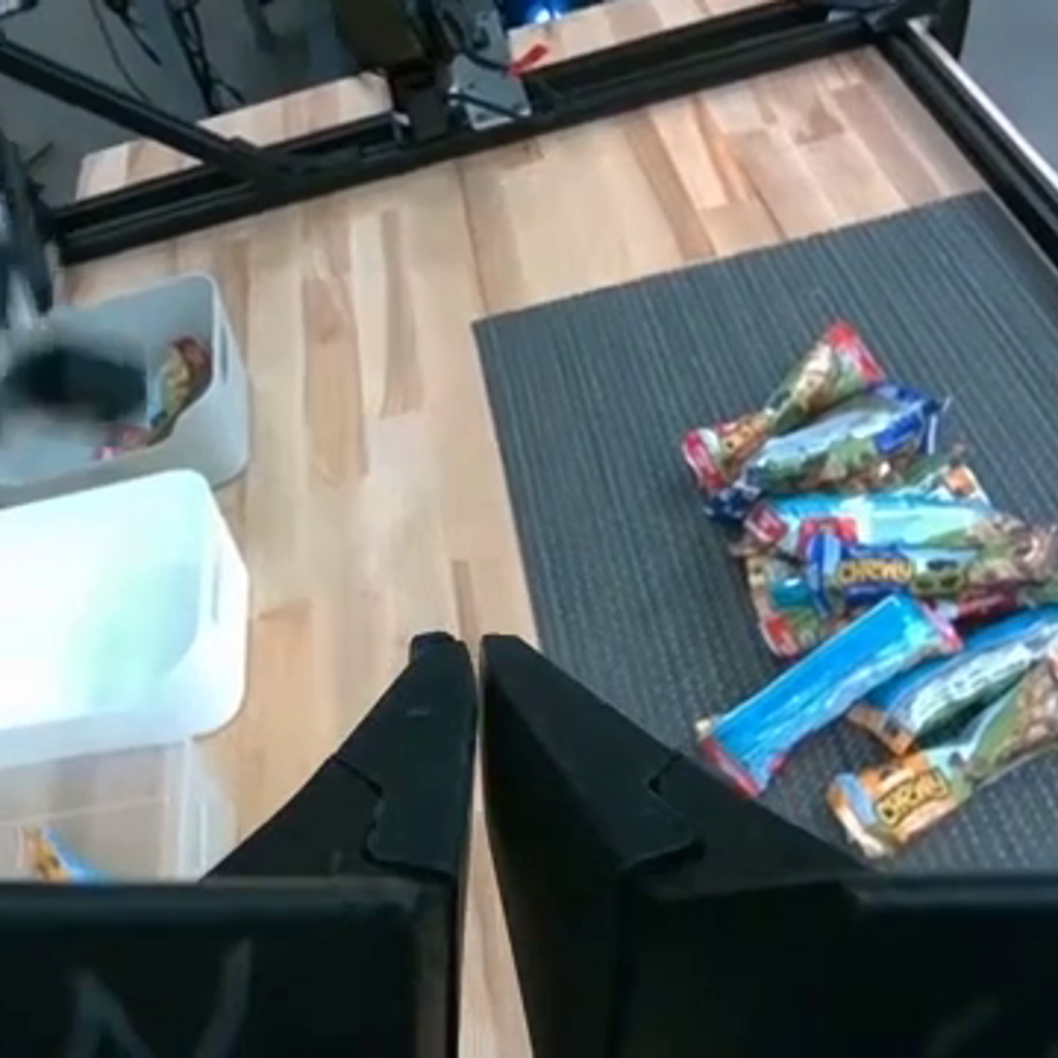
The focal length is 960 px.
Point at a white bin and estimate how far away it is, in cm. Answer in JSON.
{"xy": [89, 583], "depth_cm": 61.4}
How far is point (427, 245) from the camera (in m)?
0.767
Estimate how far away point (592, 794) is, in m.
0.068
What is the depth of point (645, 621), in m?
0.522
